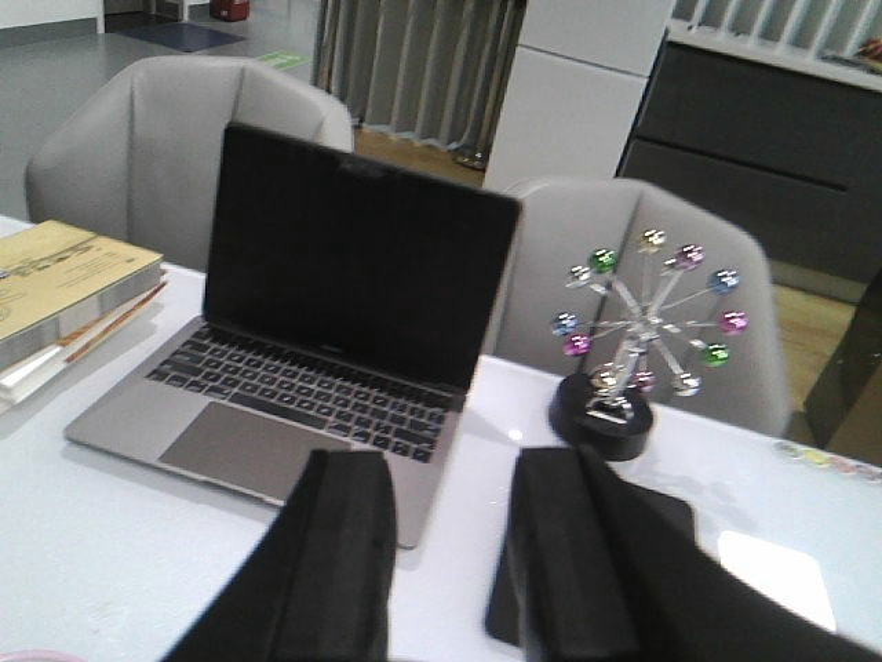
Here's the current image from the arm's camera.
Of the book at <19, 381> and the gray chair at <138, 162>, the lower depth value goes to the book.
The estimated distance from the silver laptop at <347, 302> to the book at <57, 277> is 267 millimeters.
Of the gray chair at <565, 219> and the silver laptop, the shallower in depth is the silver laptop.
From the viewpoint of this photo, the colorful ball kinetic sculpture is 679 millimeters away.
